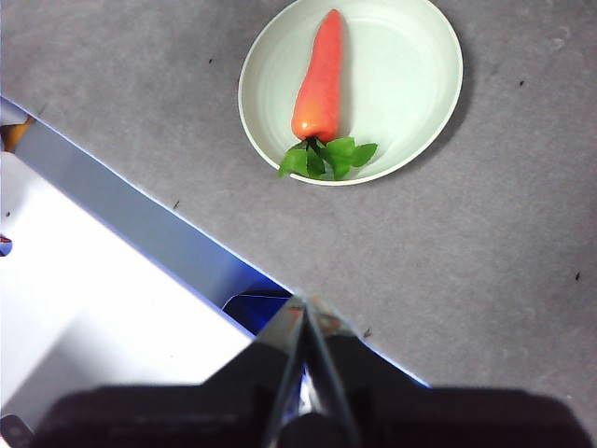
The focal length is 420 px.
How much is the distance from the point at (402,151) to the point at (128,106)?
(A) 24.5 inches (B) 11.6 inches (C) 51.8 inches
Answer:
(B)
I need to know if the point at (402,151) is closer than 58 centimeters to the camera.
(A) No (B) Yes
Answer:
(B)
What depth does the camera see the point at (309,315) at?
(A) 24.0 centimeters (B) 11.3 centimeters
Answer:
(B)
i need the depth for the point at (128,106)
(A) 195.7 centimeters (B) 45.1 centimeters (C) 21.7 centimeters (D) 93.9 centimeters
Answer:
(B)
